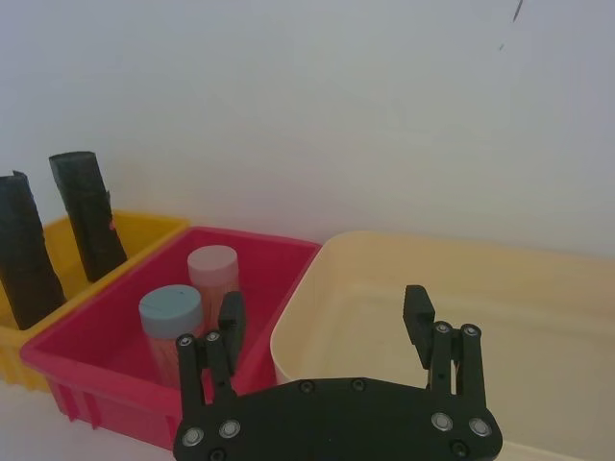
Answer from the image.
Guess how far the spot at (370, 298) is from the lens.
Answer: Around 46 cm.
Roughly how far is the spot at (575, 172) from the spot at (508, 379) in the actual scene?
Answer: Around 21 cm.
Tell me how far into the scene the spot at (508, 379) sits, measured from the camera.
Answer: Around 34 cm.
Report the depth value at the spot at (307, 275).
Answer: Around 36 cm.
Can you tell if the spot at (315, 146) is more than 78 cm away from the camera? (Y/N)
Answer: N.
